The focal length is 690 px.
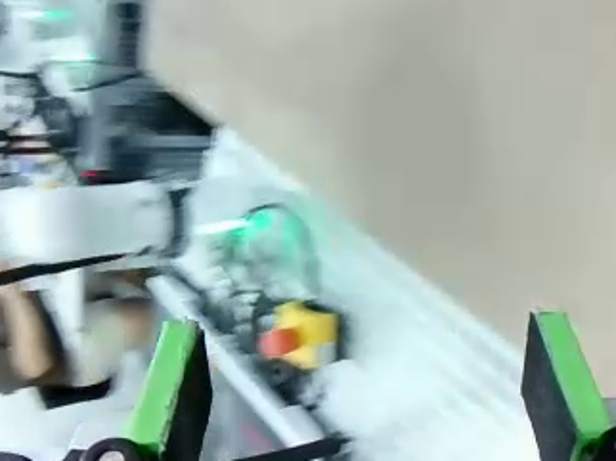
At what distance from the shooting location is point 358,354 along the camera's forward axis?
3.032 feet

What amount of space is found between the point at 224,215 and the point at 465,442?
537 millimetres

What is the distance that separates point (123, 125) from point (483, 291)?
6.362 ft

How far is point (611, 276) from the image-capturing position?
439 mm

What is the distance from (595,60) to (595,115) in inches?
1.50

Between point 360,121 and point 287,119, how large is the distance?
5.44 inches

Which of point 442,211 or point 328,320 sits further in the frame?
point 328,320

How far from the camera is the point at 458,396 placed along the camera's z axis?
0.760m

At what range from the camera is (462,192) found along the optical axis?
553mm

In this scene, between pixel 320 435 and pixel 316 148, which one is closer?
pixel 316 148

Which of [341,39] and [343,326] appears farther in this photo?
[343,326]

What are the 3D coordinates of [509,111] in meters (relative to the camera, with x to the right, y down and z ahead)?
(0.153, -0.088, 0.505)

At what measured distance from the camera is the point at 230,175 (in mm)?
1180

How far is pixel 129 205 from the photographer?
3.430ft

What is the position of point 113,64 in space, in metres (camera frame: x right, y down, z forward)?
(-0.605, -0.504, 2.045)

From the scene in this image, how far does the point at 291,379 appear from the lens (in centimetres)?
105.7

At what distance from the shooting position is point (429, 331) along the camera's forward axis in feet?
2.624

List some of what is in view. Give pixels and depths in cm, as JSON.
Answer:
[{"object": "tan table", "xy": [590, 31], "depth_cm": 43.4}]
